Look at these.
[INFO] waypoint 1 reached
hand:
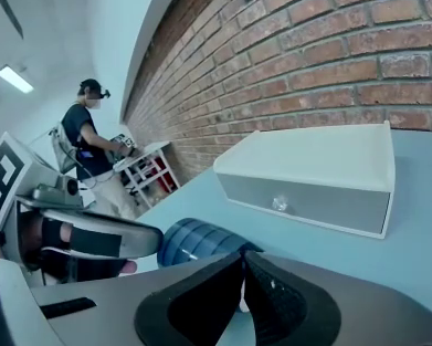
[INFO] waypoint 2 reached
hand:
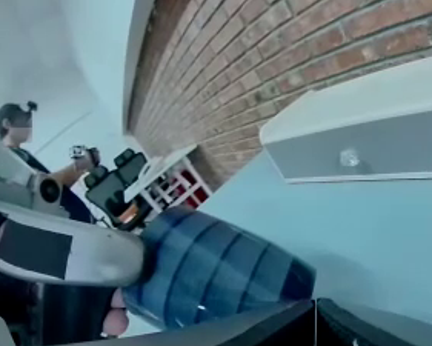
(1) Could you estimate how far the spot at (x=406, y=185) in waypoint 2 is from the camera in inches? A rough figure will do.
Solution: ~6 inches
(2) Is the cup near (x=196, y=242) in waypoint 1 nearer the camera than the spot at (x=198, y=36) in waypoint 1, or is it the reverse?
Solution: the cup near (x=196, y=242) in waypoint 1
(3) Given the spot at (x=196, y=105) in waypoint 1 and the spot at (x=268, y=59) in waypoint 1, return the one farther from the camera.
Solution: the spot at (x=196, y=105) in waypoint 1
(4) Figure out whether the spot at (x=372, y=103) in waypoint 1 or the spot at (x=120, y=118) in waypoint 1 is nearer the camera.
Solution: the spot at (x=372, y=103) in waypoint 1
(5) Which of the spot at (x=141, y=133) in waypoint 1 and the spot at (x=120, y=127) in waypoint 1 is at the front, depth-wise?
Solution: the spot at (x=141, y=133) in waypoint 1
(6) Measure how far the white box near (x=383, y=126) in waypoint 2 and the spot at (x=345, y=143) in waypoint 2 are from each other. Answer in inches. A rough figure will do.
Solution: ~2 inches
